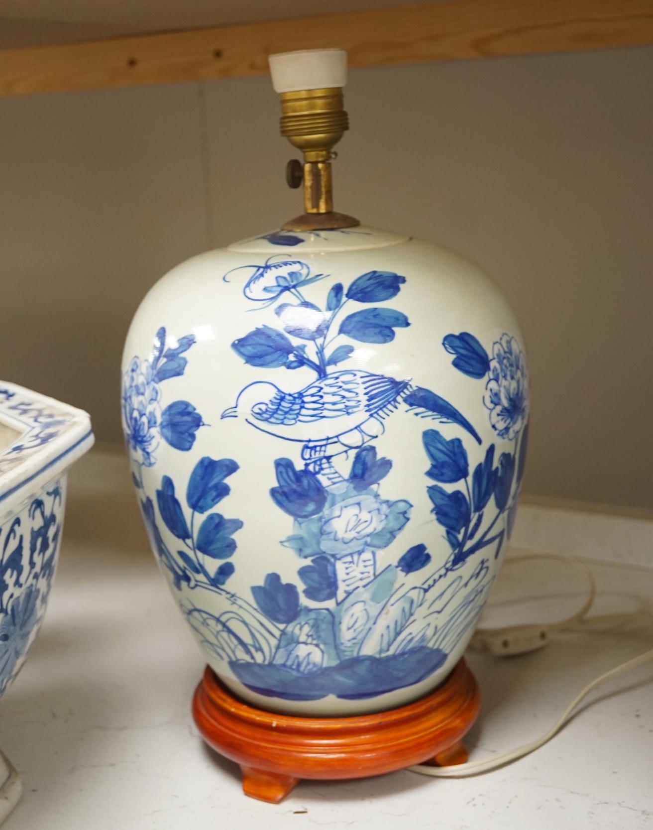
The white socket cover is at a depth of 33 in.
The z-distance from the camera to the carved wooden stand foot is 34 in.
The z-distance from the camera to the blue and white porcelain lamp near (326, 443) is 31 in.
